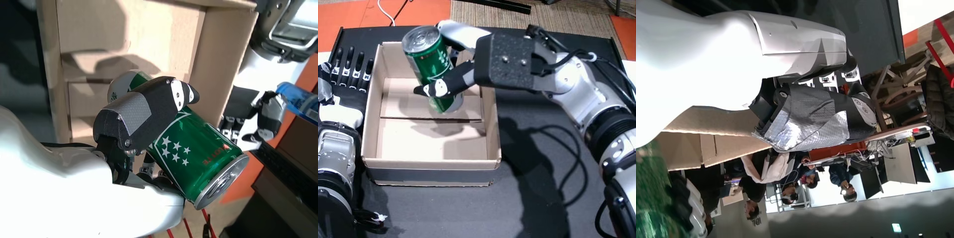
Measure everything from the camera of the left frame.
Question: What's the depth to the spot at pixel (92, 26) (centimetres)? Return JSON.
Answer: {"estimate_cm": 21.4}

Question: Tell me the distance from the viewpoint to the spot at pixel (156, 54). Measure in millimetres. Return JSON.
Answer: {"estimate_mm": 259}

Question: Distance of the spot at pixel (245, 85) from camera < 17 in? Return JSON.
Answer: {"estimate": true}

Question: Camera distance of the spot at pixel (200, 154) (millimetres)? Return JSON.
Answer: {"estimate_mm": 125}

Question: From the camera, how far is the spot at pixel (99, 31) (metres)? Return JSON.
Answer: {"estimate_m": 0.220}

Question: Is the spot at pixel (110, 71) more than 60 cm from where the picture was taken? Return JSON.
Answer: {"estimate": false}

